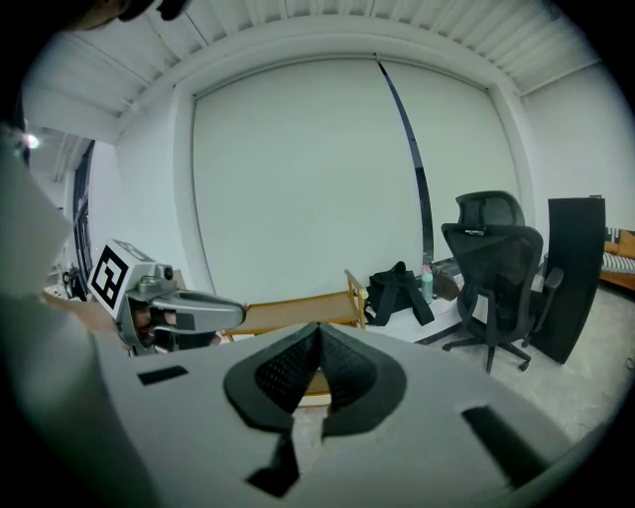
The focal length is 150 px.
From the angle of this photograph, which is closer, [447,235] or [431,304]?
[447,235]

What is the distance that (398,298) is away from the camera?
0.918 metres

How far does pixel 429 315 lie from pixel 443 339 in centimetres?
58.8

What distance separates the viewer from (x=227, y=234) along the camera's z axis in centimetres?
100.3

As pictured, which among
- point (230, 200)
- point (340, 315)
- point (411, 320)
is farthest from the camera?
point (230, 200)

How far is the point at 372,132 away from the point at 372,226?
73.1 cm

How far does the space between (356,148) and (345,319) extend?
3.615 feet

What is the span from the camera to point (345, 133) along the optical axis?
92.2cm

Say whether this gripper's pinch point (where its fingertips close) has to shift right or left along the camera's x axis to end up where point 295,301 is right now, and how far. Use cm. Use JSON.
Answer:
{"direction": "left", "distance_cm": 14.6}

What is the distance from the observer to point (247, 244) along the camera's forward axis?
1.019 m

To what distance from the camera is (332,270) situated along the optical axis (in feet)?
3.496

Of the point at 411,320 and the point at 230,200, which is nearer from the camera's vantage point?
the point at 411,320

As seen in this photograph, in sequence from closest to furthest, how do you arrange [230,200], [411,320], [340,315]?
[340,315], [411,320], [230,200]

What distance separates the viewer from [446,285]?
874 mm

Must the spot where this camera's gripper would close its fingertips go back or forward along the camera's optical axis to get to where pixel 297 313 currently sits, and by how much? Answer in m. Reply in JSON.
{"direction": "forward", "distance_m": 0.652}

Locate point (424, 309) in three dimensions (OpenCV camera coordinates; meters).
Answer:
(0.625, 0.364, 0.743)

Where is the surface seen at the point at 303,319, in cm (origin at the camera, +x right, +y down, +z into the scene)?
(-7.9, 34.8, 67.6)

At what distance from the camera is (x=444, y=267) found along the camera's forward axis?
39.48 inches

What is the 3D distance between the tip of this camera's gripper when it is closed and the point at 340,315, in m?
0.614

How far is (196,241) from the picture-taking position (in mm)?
952

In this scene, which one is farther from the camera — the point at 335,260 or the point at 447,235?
the point at 335,260

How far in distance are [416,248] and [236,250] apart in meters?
1.390

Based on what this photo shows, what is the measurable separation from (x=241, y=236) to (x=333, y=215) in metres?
0.683

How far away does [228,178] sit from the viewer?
945 millimetres

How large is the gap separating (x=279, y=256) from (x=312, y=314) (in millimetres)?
489

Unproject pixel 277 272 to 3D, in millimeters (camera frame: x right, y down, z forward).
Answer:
(-308, 177, 1054)

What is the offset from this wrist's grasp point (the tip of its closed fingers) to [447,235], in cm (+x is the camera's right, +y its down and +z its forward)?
(71.5, -12.2, 56.0)
